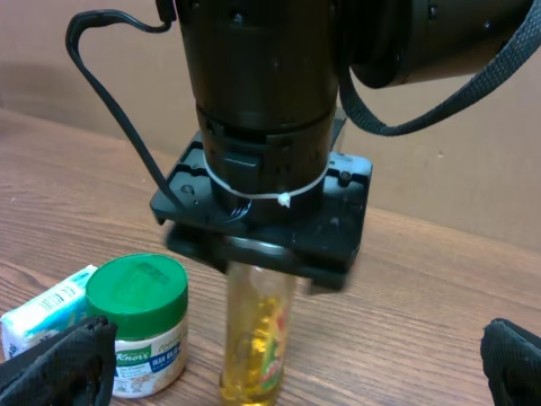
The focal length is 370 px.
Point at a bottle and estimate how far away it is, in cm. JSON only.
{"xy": [262, 288], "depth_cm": 22.1}
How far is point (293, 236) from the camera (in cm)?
16.8
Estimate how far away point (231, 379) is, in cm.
25.8
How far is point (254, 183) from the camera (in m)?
0.145
